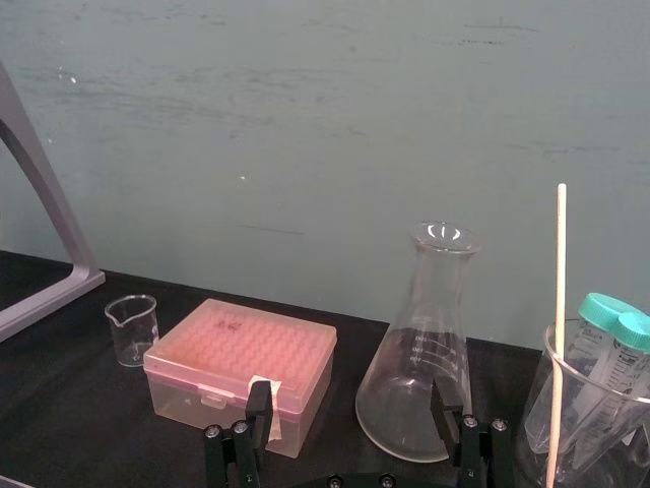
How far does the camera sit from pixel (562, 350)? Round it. Its depth is about 24cm.
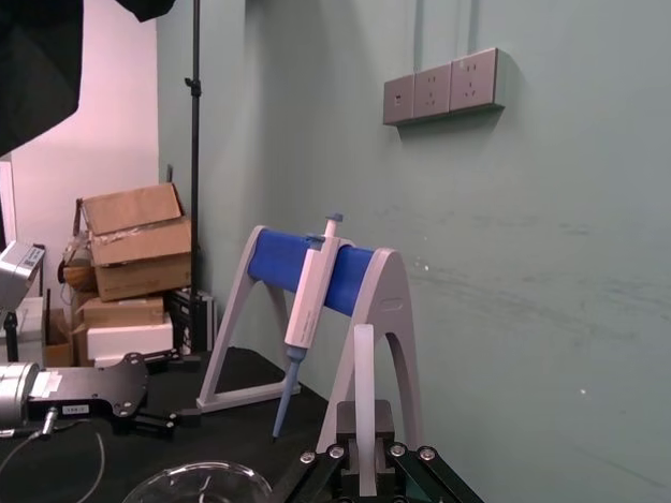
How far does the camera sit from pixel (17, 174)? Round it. Its depth is about 217cm.
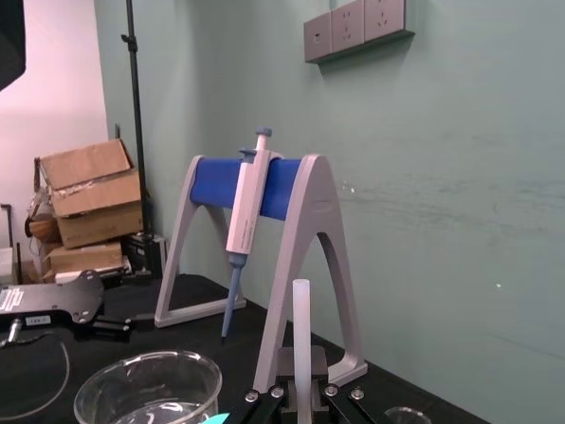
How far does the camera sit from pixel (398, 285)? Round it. Its depth is about 77cm.
